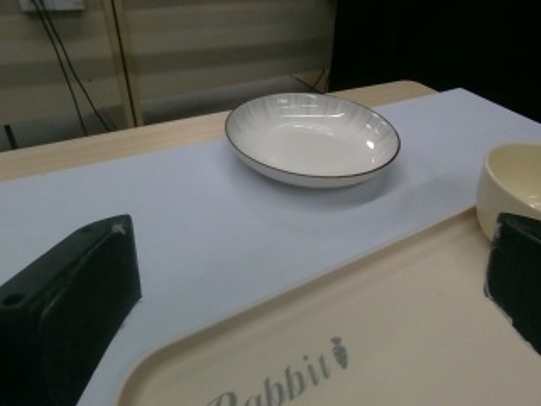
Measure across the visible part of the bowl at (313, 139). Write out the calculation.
Actual span ≈ 17.5 cm
Edge pixels: (229, 140), (399, 140)
Span in the image = 399 - 229 = 170 px
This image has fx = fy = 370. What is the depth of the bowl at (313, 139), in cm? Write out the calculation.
Distance = focal length · actual span / span in the image = 370 · 17.5 / 170 = 38.1 cm
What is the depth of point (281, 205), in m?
0.332
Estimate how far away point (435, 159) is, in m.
0.411
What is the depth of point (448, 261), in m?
0.287
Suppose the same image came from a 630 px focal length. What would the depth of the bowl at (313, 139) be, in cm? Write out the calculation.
Distance = focal length · actual span / span in the image = 630 · 17.5 / 170 = 64.9 cm
